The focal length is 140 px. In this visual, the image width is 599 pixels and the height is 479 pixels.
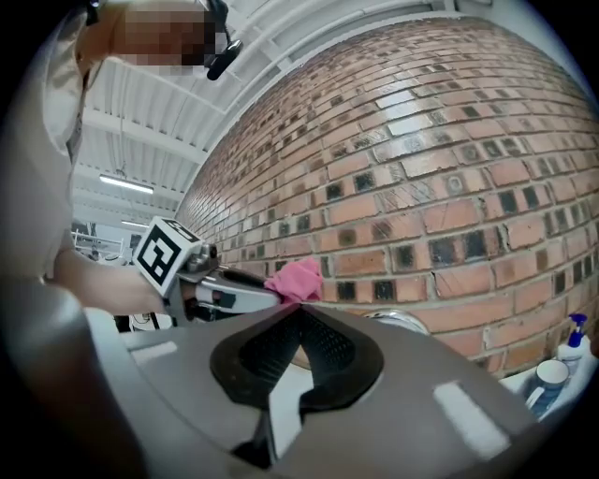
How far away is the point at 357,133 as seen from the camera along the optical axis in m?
0.325

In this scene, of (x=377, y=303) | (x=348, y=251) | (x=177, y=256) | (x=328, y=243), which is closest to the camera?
(x=177, y=256)

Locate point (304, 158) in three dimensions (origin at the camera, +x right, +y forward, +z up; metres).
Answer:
(0.014, 0.428, 0.255)

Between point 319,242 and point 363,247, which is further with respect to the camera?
point 319,242

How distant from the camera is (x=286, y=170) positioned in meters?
0.469

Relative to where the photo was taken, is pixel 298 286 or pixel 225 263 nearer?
pixel 298 286

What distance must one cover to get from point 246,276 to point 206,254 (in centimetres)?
6.9

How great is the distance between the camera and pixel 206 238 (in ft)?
2.958

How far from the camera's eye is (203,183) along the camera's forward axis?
1.285 metres

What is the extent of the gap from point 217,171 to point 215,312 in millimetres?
1206

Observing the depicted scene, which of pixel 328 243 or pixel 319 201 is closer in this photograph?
pixel 328 243

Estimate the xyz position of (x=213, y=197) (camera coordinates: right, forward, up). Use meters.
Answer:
(-0.636, 0.929, 0.285)

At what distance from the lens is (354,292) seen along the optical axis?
280 millimetres

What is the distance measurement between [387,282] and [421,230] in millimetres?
119

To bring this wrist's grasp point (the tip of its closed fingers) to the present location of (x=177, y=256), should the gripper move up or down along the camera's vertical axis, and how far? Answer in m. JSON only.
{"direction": "up", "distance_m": 0.032}

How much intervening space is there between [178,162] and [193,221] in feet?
6.196

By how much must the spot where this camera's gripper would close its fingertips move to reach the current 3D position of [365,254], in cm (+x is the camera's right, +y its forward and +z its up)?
(14.3, 17.3, 1.5)

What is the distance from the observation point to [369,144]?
0.302m

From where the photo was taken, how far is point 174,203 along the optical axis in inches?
117.58

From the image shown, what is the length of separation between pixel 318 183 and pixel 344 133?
17.6 cm

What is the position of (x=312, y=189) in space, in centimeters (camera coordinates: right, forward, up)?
(3.4, 38.9, 13.4)

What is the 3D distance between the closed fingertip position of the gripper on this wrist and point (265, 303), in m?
0.072

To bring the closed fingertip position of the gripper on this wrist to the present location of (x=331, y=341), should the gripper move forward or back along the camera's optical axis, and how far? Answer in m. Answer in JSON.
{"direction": "back", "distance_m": 0.041}

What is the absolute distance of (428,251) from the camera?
0.207 meters

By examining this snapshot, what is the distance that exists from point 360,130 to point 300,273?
40.7 cm

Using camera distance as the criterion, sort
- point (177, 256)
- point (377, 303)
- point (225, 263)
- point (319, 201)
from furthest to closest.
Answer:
point (225, 263) → point (319, 201) → point (377, 303) → point (177, 256)

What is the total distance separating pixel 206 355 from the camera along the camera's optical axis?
3.9 centimetres
